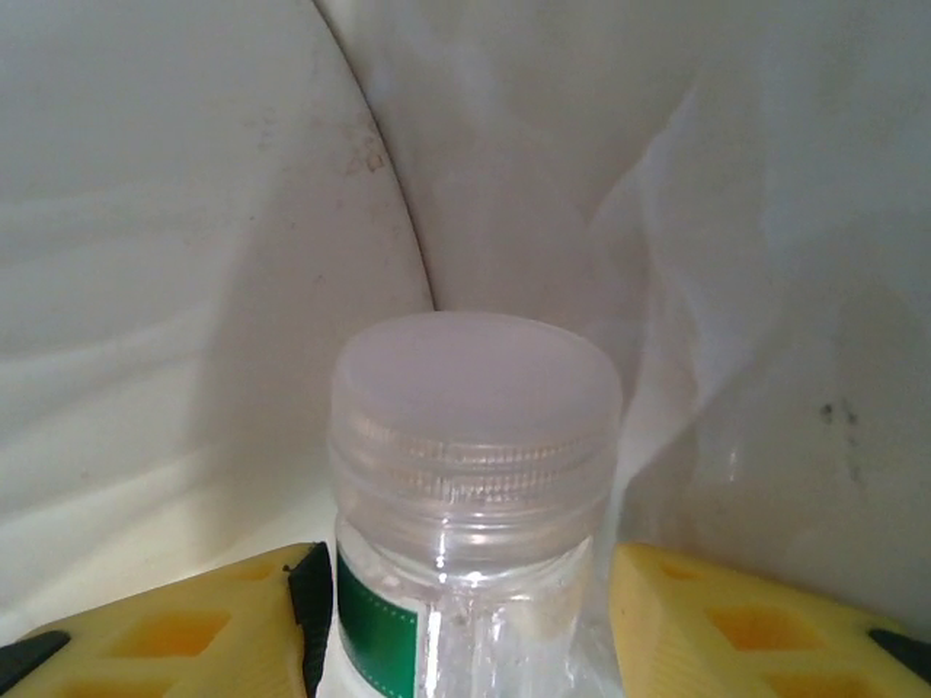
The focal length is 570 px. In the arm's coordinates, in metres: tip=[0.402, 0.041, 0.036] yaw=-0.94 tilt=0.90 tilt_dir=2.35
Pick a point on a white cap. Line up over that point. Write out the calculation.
White cap: pixel (473, 420)
Where the gripper would land: (469, 571)
Gap right in the image ≈ 0.000 m
Gap up in the image ≈ 0.031 m
Image right, in the arm's axes = (cos(yaw), sin(yaw)) = (cos(-0.94), sin(-0.94)) = (0.590, -0.808)
Image up, in the arm's axes = (-sin(yaw), cos(yaw)) = (0.808, 0.590)
Move = gap right * image right + gap up * image up = 0.000 * (0.590, -0.808) + 0.031 * (0.808, 0.590) = (0.025, 0.018) m
New position = tip + move = (0.402, 0.041) + (0.025, 0.018) = (0.427, 0.059) m
Length of the move = sqrt(0.025^2 + 0.018^2) = 0.031 m
Lined up before the move (within 0.02 m)? 0.031 >= 0.02, so no
